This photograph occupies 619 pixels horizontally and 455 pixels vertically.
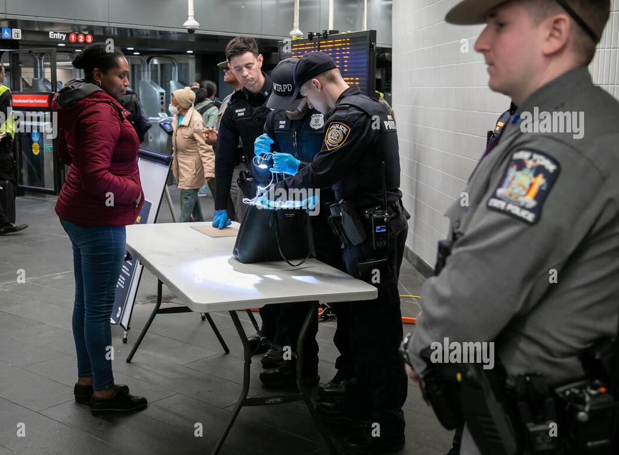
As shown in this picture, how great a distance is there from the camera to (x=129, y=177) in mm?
3224

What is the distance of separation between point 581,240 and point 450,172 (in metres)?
4.34

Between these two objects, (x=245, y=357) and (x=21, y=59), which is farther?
(x=21, y=59)

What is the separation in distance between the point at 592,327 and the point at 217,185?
9.79ft

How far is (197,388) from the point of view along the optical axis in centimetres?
370

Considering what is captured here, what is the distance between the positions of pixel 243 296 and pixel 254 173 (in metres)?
1.33

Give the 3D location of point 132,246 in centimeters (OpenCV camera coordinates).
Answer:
(-91, 10, 348)

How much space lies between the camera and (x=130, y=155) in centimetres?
321

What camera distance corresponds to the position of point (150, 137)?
42.3 ft

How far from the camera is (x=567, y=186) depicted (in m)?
1.23

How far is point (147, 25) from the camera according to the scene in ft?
33.3

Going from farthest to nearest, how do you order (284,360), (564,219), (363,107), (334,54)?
(334,54), (284,360), (363,107), (564,219)

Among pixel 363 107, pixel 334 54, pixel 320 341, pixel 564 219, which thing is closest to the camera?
pixel 564 219

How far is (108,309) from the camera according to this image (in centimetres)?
326

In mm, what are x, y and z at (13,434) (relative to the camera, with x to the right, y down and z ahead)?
(-1349, 944, 3072)

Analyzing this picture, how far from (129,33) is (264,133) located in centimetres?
728

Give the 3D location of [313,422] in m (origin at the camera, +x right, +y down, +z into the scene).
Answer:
(0.02, 0.92, 3.23)

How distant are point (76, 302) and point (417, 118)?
432 cm

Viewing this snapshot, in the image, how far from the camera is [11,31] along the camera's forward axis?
894 cm

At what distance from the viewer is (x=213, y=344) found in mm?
4389

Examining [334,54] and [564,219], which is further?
[334,54]

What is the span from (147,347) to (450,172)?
2.76 metres

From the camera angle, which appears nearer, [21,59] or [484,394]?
[484,394]
